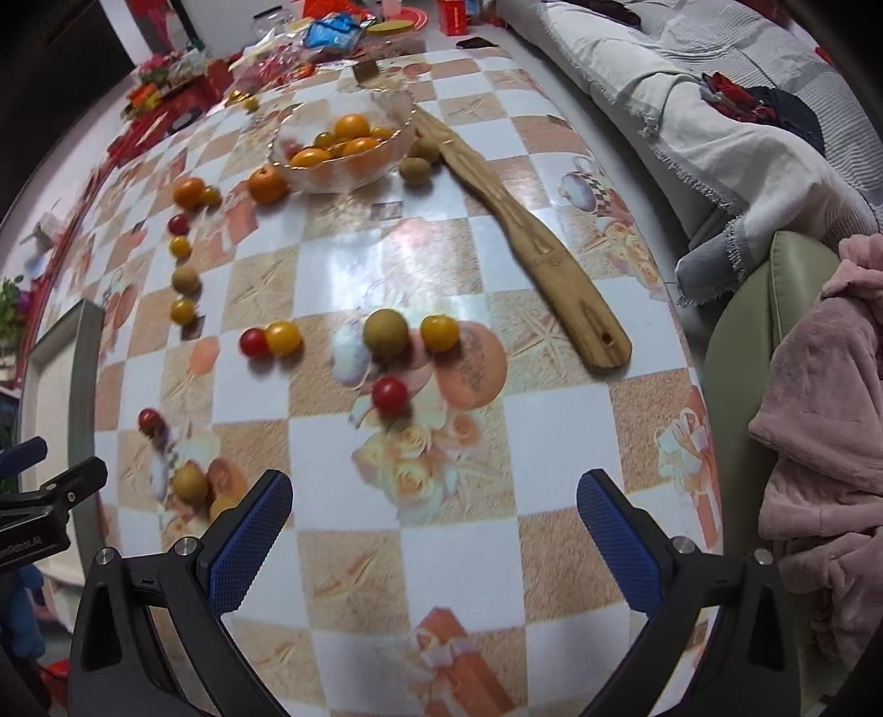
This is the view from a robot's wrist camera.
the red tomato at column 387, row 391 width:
1.9 centimeters
